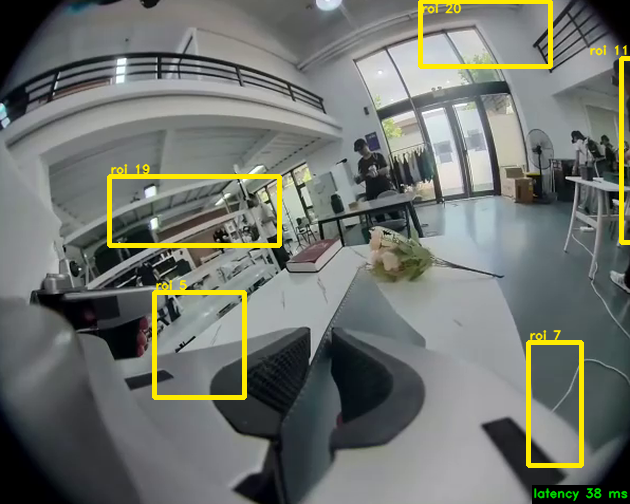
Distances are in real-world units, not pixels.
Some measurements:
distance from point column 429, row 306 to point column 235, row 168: 2.22 m
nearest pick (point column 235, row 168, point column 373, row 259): Point column 373, row 259
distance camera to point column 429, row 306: 0.25 m
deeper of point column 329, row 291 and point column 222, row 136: Point column 222, row 136
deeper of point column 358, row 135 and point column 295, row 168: Point column 295, row 168
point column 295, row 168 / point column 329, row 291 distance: 5.47 m
